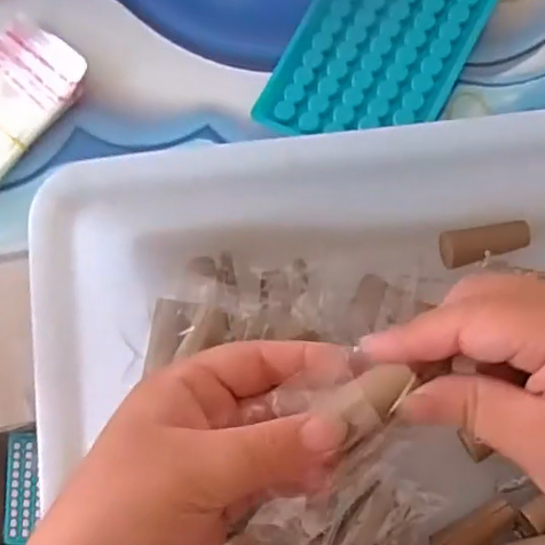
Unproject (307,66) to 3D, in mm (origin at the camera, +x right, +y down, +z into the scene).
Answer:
(21, -115, 399)

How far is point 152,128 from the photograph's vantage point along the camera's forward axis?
42.3 centimetres

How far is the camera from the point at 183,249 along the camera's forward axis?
1.294 feet

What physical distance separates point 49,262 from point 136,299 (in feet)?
0.190

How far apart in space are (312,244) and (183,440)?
7.90 inches

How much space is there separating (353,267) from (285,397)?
6.89 inches

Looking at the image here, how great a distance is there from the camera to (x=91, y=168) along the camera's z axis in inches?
13.56

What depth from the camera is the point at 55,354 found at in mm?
332

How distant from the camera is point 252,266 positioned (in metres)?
0.414

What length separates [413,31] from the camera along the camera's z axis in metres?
0.392

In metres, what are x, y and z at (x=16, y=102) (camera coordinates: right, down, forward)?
(-0.148, -0.097, 0.419)

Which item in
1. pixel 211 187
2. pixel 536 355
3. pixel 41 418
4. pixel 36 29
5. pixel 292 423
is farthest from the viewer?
pixel 36 29

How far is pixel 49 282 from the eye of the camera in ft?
1.108

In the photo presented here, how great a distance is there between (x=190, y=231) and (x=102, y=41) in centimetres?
12.7

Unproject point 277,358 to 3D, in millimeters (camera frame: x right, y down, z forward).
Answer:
(2, 35, 263)

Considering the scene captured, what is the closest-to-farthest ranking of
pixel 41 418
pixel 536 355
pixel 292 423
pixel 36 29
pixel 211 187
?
1. pixel 536 355
2. pixel 292 423
3. pixel 41 418
4. pixel 211 187
5. pixel 36 29

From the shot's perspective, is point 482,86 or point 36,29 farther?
point 36,29

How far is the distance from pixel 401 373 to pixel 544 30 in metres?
0.250

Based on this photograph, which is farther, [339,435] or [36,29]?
[36,29]

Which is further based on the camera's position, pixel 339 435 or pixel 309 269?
pixel 309 269

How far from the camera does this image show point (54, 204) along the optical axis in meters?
0.338

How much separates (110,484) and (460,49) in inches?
11.69

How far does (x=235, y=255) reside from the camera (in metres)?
0.412
